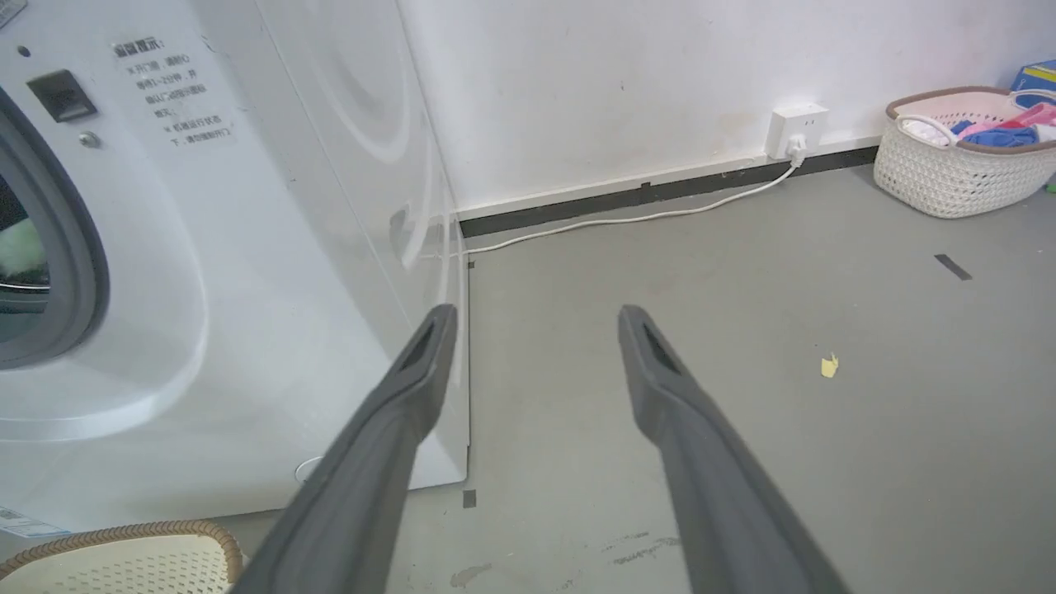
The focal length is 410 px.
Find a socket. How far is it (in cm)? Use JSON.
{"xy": [801, 118], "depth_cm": 75.3}
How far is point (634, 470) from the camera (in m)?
0.488
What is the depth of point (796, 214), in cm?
77.5
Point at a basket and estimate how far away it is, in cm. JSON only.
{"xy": [954, 180], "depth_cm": 65.6}
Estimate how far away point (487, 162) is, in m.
0.776
